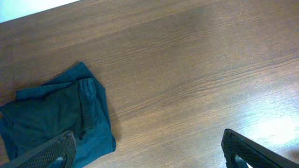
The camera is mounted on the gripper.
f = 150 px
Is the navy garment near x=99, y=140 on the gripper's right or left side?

left

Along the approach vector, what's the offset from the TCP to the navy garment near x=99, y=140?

8.7 in

